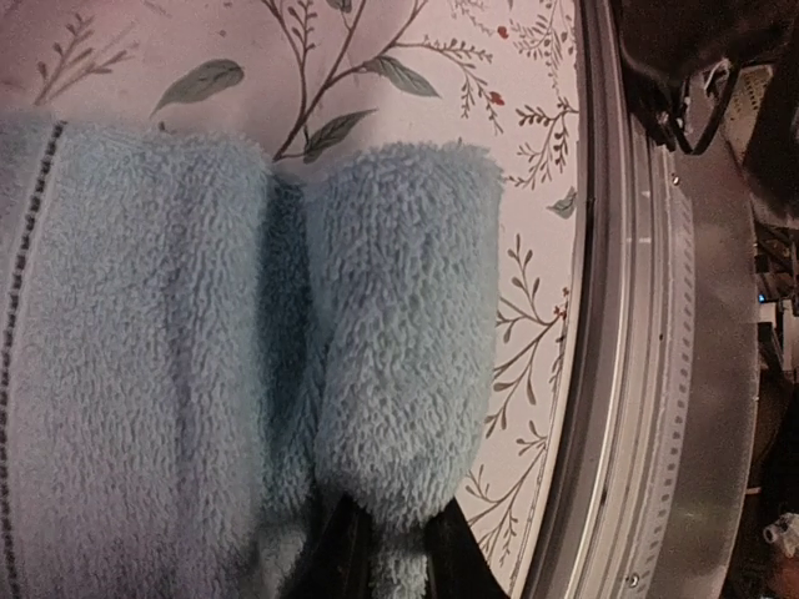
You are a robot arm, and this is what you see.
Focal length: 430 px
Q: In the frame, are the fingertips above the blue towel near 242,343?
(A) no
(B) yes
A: (A) no
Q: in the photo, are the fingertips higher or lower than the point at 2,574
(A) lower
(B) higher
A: (B) higher
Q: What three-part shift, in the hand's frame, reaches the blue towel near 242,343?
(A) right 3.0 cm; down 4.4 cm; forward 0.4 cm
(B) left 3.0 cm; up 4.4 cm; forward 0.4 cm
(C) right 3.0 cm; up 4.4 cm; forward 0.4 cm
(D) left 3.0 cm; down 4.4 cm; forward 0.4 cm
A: (B) left 3.0 cm; up 4.4 cm; forward 0.4 cm
